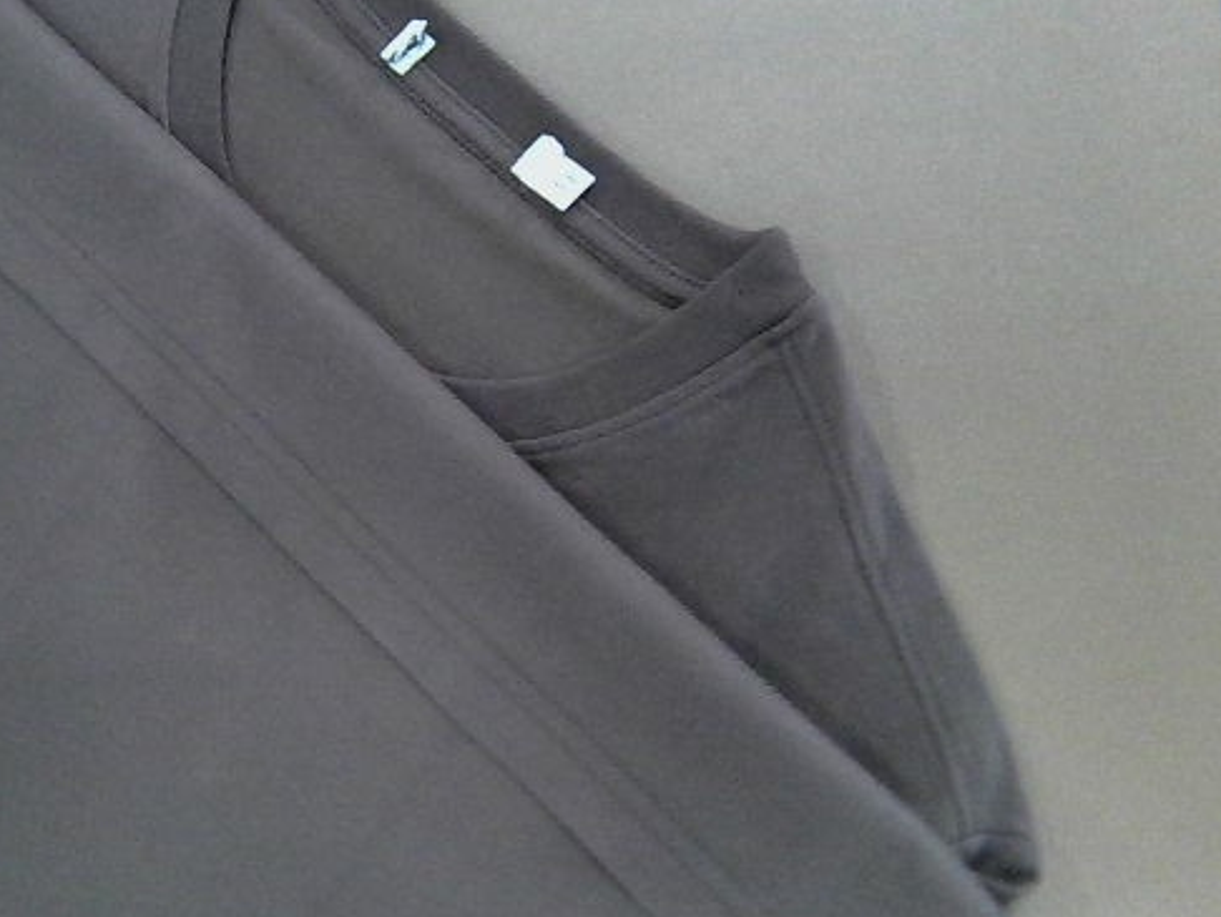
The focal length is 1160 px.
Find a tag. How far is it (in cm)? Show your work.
Location: (543, 169)
Endpoints: (527, 148), (577, 197)
Size in pixels = sqrt((577 - 527)^2 + (197 - 148)^2) = 70 px
Actual size: about 1.9 cm
Depth = focal length * actual size / size in pixels = 1160 * 1.9 / 70 = 31.5 cm
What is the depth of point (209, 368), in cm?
32.3
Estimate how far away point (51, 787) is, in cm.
32.5
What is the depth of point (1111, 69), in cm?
27.0
